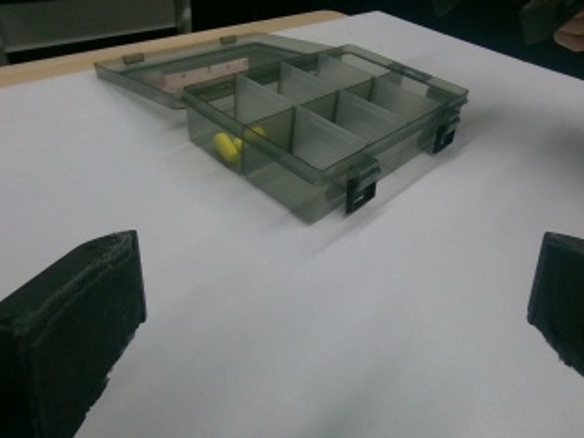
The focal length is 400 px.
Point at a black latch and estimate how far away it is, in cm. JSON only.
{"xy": [364, 172], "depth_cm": 24.1}
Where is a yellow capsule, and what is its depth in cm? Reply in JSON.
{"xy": [221, 141], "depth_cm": 27.5}
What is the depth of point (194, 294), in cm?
19.9
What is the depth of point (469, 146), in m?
0.34
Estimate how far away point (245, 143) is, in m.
0.25
